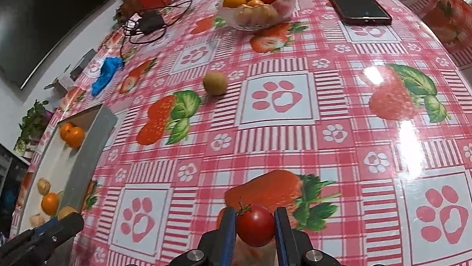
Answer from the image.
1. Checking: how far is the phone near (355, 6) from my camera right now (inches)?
~9.6 in.
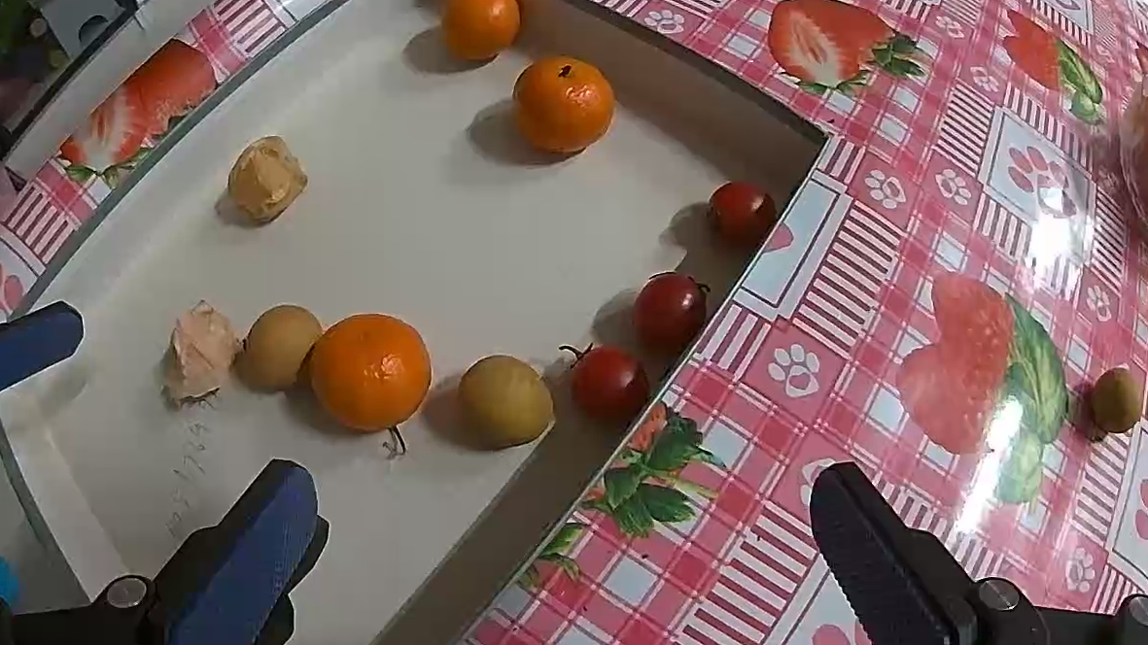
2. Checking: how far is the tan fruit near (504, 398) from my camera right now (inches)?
~6.4 in.
